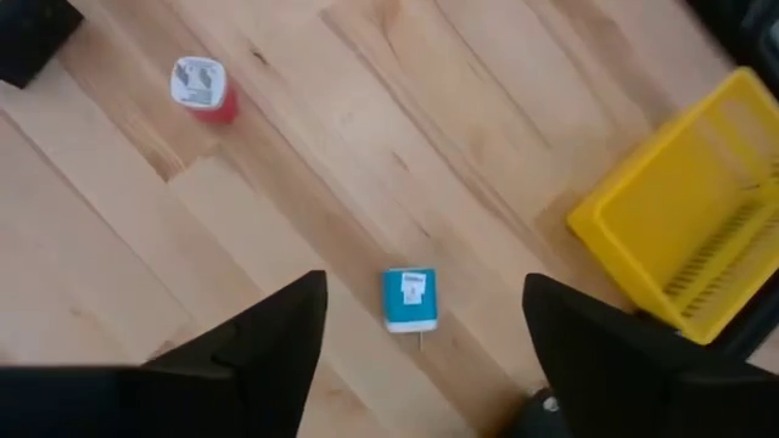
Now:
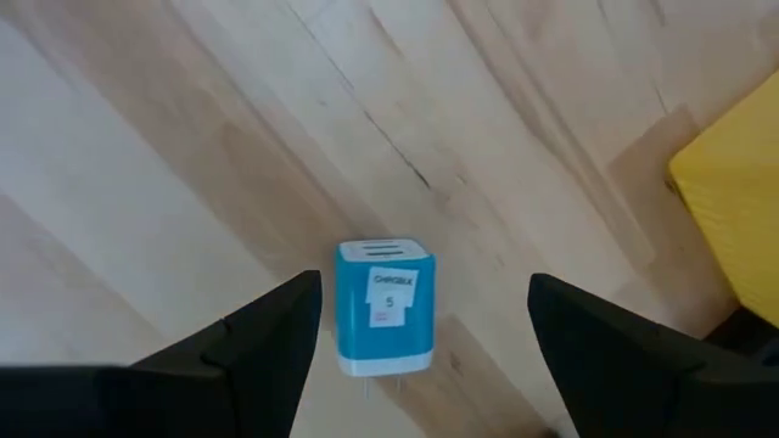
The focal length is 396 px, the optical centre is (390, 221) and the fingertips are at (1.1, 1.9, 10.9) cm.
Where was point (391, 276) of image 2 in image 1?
[412, 277]
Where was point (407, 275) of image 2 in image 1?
[420, 276]
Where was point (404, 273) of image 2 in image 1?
[419, 275]
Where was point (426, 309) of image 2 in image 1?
[432, 296]
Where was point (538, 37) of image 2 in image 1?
[479, 151]
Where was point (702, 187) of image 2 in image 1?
[593, 231]
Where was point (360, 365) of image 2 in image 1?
[397, 325]
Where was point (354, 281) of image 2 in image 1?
[394, 280]
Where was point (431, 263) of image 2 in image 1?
[432, 272]
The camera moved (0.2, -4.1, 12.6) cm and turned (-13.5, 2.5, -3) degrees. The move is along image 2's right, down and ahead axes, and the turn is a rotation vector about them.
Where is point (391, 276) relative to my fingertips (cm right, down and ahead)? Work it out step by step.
In image 1: (412, 277)
Lens distortion: small
Without the rotation = (412, 277) rotated by (13.5, -2.5, 3) degrees = (394, 184)
Parallax in y = 184 - 276 = -92 px
Pixels from centre = 184 - 221 = -37 px
Depth = (focal length * move down - pixels from centre * move ahead) / parallax = (396 * (-4.1) - (-37) * 12.6) / (-92) = (-1623.6 - (-466.2)) / (-92) = -1157.4 / (-92) = 12.6 cm
Right of the camera = (x - centre x) * depth / focal length = (391 - 390) * 12.6 / 396 = 0.0 cm
Down from the camera = (y - centre y) * depth / focal length = (276 - 221) * 12.6 / 396 = 1.8 cm
Offset = (right, down, depth) - fingertips = (0.0, 1.8, 12.6) - (1.1, 1.9, 10.9) = (-1.1, -0.1, 1.7) cm
Between the fingers? no
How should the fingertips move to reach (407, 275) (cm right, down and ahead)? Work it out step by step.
In image 1: (420, 276)
Lens distortion: small
Without the rotation = (420, 276) rotated by (13.5, -2.5, 3) degrees = (402, 183)
Parallax in y = 183 - 275 = -92 px
Pixels from centre = 183 - 221 = -38 px
Depth = (focal length * move down - pixels from centre * move ahead) / parallax = (396 * (-4.1) - (-38) * 12.6) / (-92) = (-1623.6 - (-478.8)) / (-92) = -1144.8 / (-92) = 12.4 cm
Right of the camera = (x - centre x) * depth / focal length = (407 - 390) * 12.4 / 396 = 0.5 cm
Down from the camera = (y - centre y) * depth / focal length = (275 - 221) * 12.4 / 396 = 1.7 cm
Offset = (right, down, depth) - fingertips = (0.5, 1.7, 12.4) - (1.1, 1.9, 10.9) = (-0.6, -0.2, 1.5) cm
Between the fingers? maybe
